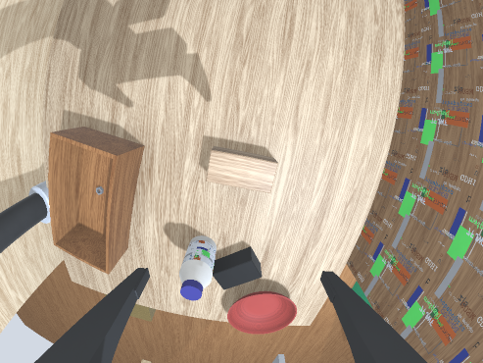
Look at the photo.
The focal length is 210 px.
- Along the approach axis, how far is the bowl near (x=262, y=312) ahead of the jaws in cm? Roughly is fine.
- 23 cm
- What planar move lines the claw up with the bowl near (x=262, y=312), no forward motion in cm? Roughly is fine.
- 6 cm right, 31 cm down
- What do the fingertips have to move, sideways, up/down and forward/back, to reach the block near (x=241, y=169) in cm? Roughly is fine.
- 1 cm right, 2 cm up, 19 cm forward
